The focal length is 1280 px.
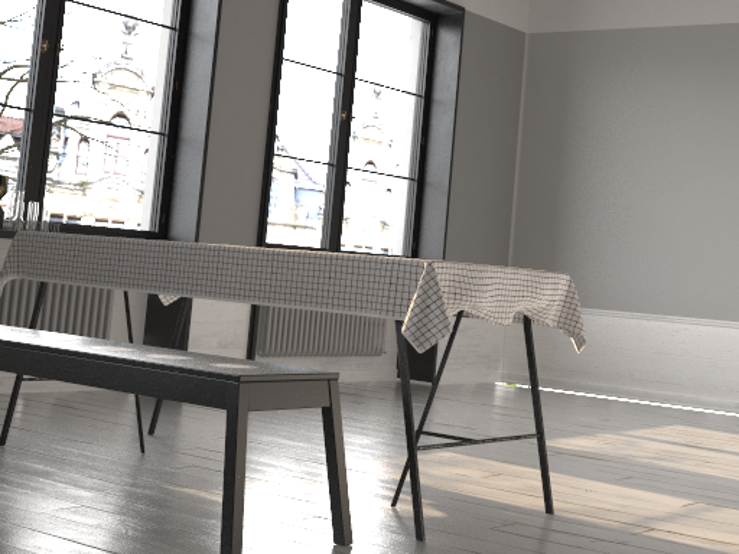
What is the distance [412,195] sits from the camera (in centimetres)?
888

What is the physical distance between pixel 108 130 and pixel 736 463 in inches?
1645

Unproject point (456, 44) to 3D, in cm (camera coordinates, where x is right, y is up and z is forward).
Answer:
(61, 162, 878)

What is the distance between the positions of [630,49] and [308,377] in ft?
20.2

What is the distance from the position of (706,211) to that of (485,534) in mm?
5239

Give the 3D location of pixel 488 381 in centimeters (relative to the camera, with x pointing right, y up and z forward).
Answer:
(87, -76, 934)

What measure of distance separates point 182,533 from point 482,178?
233 inches

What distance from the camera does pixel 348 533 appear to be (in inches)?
139

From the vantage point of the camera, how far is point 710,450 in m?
6.23

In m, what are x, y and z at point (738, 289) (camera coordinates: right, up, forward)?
(2.45, -0.09, 8.38)

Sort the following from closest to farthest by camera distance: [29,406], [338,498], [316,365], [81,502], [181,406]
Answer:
[338,498], [81,502], [29,406], [181,406], [316,365]

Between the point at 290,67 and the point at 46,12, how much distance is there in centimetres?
4687

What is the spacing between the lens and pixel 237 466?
10.6ft

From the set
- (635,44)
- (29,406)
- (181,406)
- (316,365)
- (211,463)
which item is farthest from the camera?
(635,44)

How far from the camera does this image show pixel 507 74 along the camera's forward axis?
9318 millimetres

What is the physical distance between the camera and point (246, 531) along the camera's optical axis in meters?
3.63

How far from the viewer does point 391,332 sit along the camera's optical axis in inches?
351

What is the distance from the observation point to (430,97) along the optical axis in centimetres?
890

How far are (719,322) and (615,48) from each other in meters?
2.12

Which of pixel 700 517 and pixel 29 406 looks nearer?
pixel 700 517

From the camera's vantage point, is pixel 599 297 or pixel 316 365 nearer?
pixel 316 365

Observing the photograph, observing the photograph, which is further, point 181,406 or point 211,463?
point 181,406

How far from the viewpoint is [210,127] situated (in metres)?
7.05
